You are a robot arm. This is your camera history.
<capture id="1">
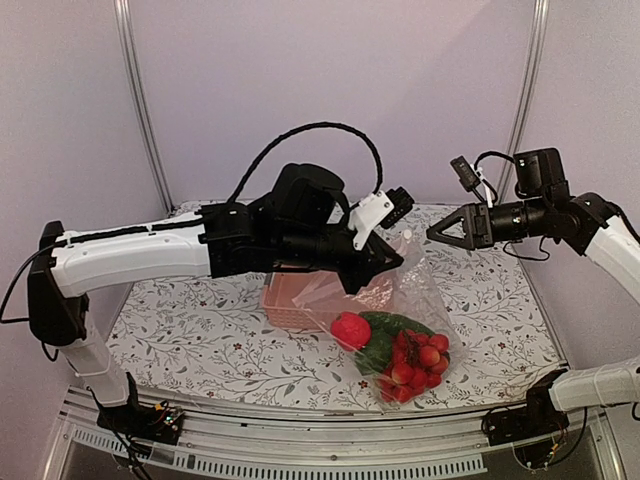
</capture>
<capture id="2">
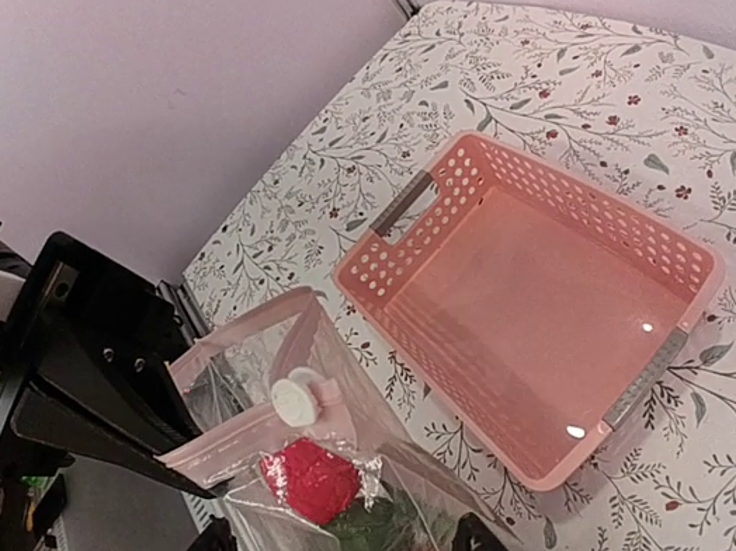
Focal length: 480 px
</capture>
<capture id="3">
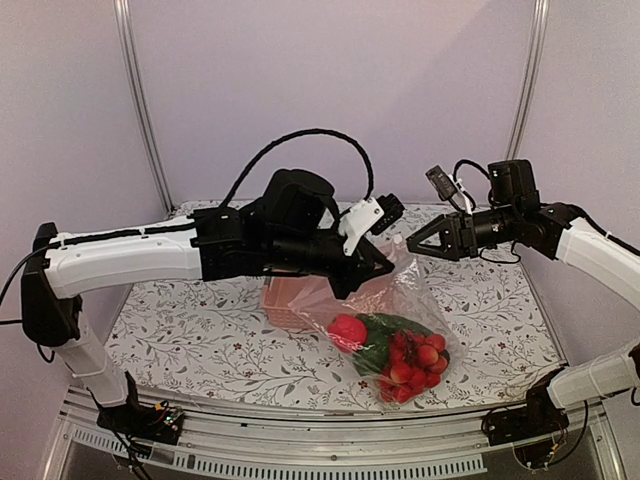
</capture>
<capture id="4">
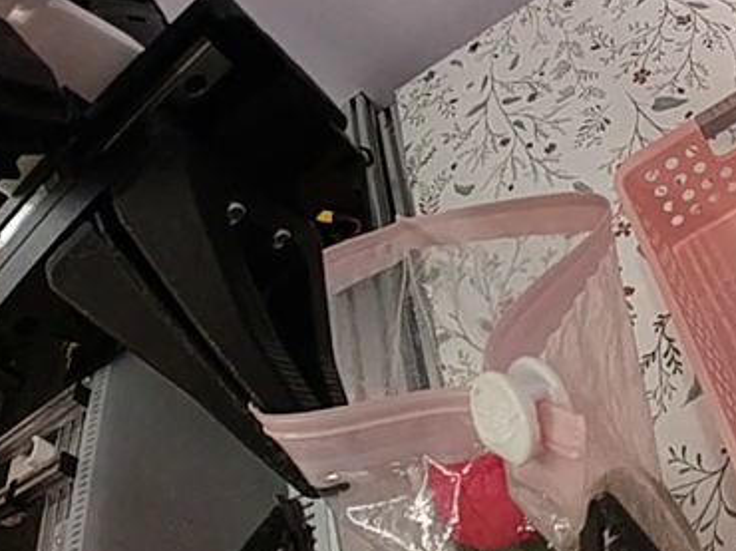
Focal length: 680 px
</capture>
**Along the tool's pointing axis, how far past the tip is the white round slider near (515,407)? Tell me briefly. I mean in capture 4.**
The white round slider near (515,407): 0.016 m.

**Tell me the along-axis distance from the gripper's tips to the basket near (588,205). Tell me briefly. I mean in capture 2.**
0.299 m ahead.

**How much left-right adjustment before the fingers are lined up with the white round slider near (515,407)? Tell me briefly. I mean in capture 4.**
Should be 0.012 m right.

